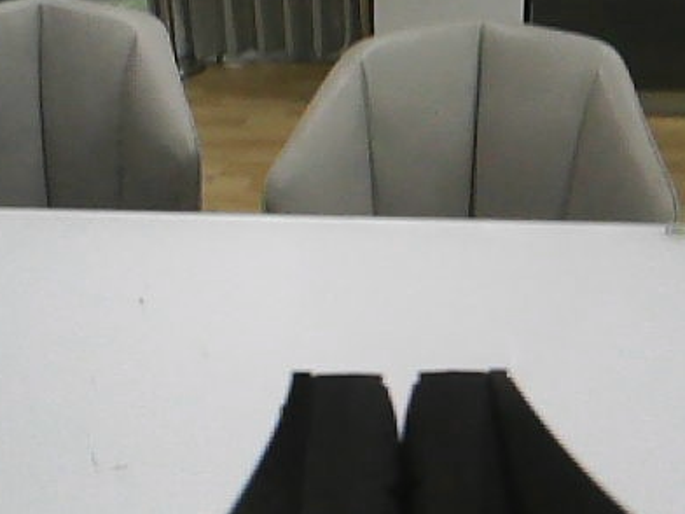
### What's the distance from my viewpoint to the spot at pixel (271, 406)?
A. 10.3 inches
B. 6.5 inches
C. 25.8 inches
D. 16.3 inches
C

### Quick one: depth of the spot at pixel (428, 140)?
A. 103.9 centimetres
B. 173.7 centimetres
A

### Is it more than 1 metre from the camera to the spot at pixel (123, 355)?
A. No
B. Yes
A

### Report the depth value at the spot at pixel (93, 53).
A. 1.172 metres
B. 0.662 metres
A

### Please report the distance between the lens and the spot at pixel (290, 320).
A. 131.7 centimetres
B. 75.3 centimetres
B

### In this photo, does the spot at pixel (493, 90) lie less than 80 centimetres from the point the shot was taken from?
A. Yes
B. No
B

